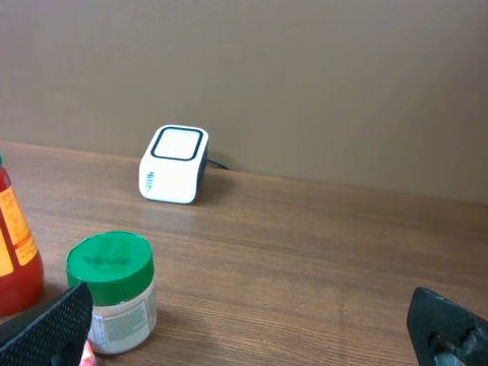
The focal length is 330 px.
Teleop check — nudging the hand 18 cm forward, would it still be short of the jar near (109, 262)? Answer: No
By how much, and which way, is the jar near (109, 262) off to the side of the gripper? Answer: Left by 11.0 cm
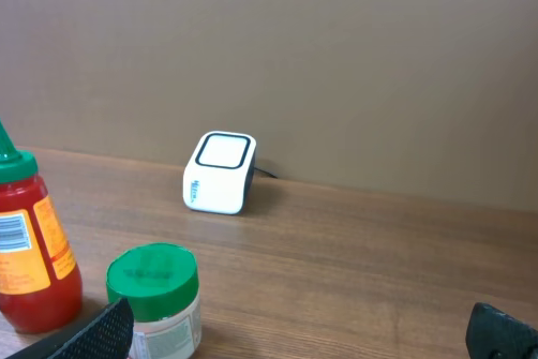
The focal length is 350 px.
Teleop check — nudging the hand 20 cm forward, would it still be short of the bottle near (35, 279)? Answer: No
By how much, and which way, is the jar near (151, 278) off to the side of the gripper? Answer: Left by 10.9 cm
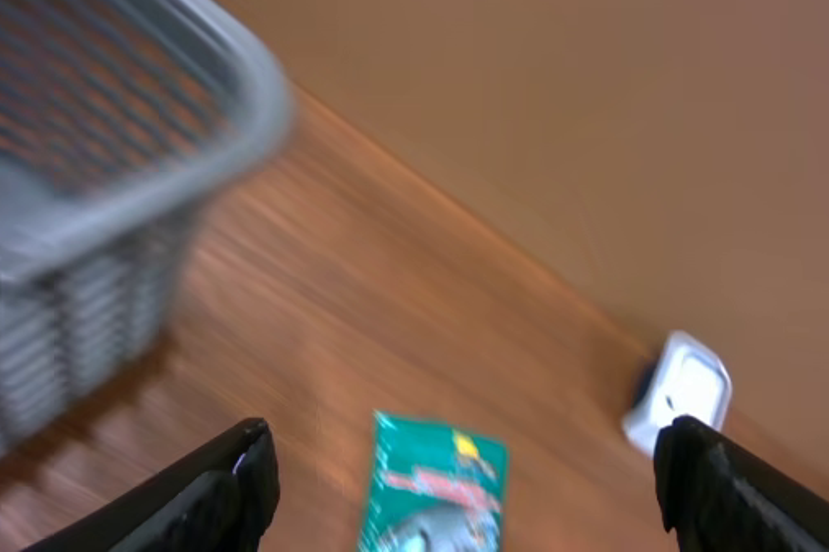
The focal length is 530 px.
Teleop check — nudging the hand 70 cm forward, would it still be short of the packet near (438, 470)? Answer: No
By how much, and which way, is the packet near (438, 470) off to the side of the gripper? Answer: Left by 3.4 cm
